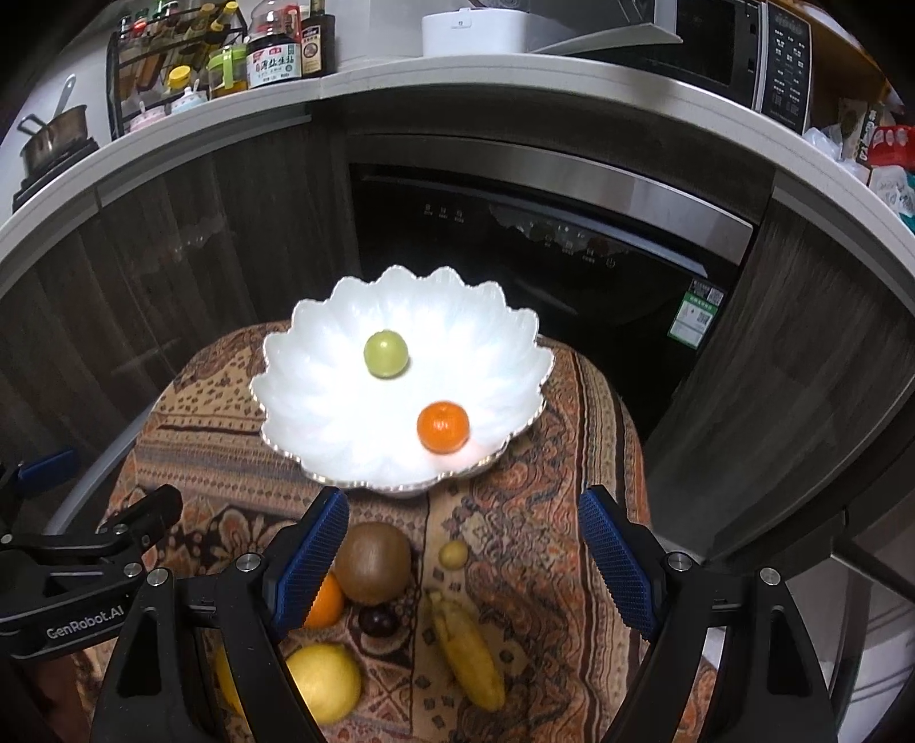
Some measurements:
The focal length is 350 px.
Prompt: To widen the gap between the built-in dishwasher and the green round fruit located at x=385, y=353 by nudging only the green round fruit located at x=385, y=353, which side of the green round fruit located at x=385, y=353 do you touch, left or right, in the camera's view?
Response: Right

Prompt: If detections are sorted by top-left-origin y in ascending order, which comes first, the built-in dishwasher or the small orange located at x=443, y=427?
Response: The built-in dishwasher

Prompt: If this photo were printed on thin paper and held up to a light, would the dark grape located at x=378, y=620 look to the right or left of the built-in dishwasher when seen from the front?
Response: Left

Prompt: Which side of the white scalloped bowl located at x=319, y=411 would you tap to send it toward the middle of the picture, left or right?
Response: Left

